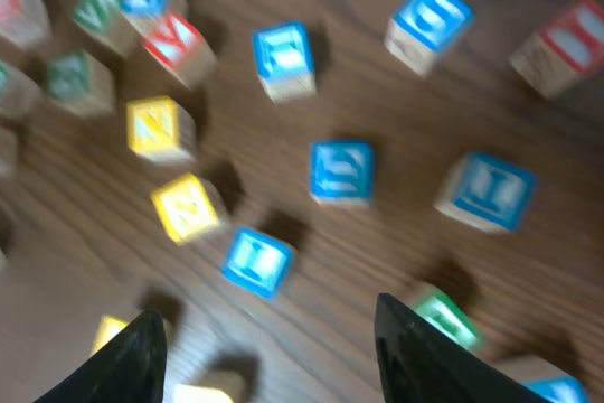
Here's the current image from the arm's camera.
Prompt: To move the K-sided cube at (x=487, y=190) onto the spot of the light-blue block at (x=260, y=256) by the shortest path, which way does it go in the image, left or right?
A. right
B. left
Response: B.

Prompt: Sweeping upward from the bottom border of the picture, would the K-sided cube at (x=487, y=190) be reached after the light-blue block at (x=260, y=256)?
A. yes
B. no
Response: A.

